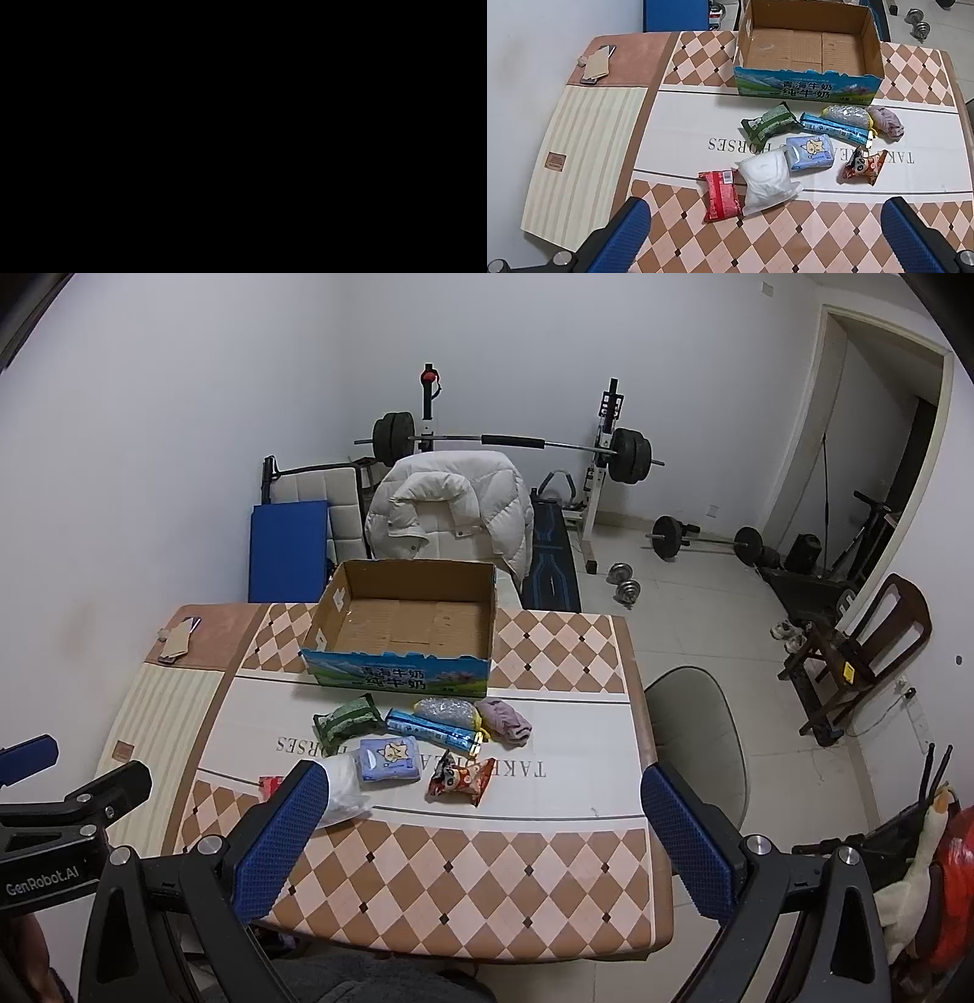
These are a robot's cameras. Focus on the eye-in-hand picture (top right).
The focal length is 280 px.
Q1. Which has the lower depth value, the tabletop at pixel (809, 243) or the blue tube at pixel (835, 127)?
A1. The tabletop, I think.

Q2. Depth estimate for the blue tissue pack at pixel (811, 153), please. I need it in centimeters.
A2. The blue tissue pack at pixel (811, 153) sits about 56.5 cm away.

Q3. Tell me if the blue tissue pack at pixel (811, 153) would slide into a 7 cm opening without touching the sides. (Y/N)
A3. N

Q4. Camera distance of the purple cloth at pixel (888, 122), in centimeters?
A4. 58.3 cm, roughly.

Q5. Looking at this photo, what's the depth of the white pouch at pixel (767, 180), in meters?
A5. Roughly 0.523 m from the viewpoint.

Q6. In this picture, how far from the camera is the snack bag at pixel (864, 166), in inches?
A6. Roughly 20.7 in.

